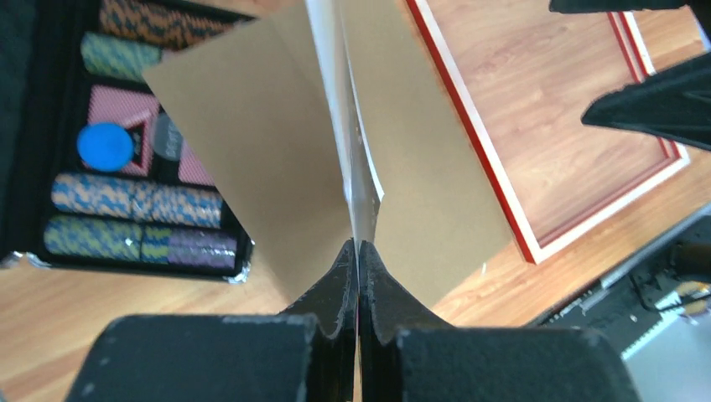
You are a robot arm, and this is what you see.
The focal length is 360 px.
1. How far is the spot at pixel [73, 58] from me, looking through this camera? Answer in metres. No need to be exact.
0.36 m
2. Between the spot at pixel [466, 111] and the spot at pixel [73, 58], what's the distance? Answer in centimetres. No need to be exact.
45 cm
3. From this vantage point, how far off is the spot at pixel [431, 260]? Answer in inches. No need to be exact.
19 in
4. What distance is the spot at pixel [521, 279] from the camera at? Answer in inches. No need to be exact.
21 in
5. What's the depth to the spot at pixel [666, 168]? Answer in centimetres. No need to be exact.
58 cm
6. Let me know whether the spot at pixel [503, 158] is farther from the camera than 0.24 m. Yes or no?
yes
